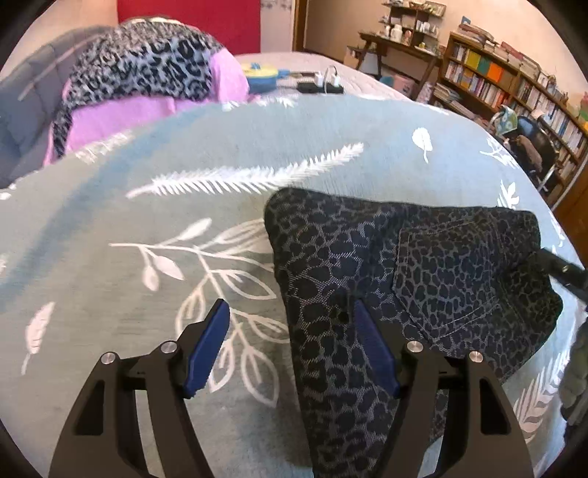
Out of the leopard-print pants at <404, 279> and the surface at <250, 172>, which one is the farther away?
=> Of the leopard-print pants at <404, 279> and the surface at <250, 172>, the one farther from the camera is the surface at <250, 172>.
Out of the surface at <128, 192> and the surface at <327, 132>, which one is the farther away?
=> Of the surface at <128, 192> and the surface at <327, 132>, the one farther from the camera is the surface at <327, 132>.
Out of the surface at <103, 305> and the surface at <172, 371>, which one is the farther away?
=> Of the surface at <103, 305> and the surface at <172, 371>, the one farther from the camera is the surface at <103, 305>.
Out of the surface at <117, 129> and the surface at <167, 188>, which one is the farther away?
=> Of the surface at <117, 129> and the surface at <167, 188>, the one farther from the camera is the surface at <117, 129>.
